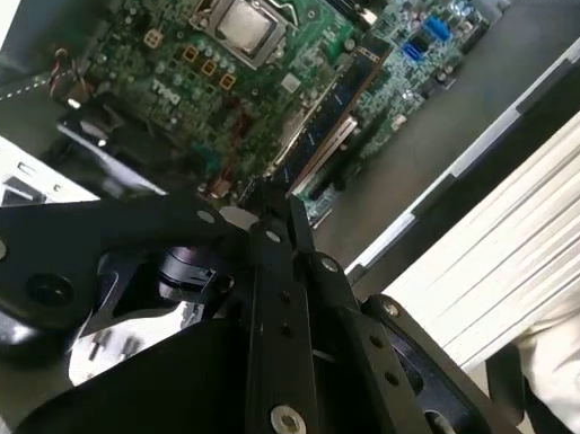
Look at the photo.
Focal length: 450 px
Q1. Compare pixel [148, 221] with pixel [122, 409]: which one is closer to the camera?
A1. pixel [122, 409]

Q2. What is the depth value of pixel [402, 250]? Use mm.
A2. 276

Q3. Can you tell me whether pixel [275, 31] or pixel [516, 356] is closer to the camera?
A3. pixel [275, 31]

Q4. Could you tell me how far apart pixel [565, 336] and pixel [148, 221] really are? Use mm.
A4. 957

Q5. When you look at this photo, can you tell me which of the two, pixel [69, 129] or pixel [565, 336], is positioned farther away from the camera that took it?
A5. pixel [565, 336]

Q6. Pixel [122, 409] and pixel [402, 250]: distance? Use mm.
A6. 235

